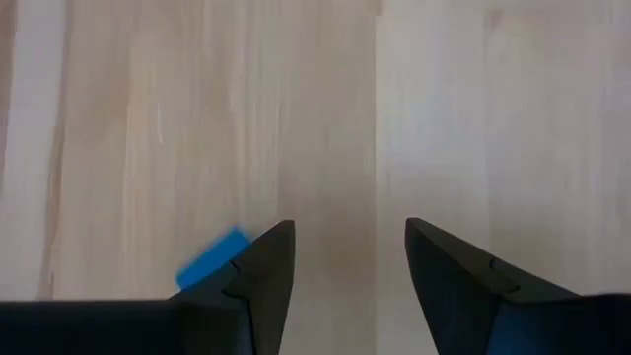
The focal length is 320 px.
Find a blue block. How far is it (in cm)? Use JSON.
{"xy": [231, 245], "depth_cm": 13.7}
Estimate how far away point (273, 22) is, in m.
0.165
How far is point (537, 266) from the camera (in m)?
0.127
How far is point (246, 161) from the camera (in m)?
0.162
